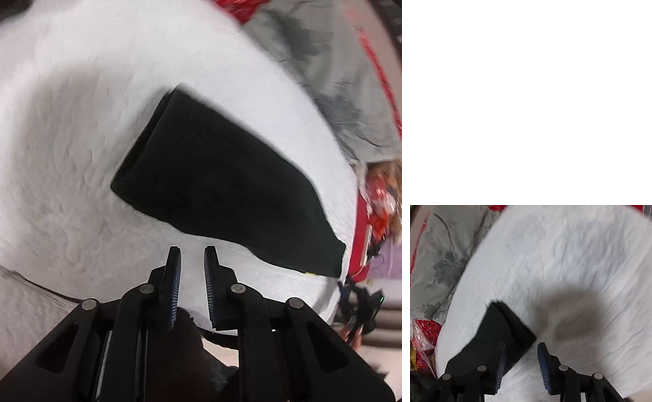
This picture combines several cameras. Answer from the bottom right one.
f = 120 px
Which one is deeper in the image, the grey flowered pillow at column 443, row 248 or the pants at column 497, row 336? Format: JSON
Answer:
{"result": "grey flowered pillow"}
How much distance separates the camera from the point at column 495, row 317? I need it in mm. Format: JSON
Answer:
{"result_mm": 203}
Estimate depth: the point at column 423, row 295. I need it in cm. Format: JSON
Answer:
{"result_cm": 36.9}
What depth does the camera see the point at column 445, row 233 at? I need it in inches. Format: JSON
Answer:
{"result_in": 11.1}
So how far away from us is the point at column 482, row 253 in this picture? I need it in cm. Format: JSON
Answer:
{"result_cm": 32.9}
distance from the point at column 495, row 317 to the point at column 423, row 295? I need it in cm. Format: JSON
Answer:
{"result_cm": 44.5}
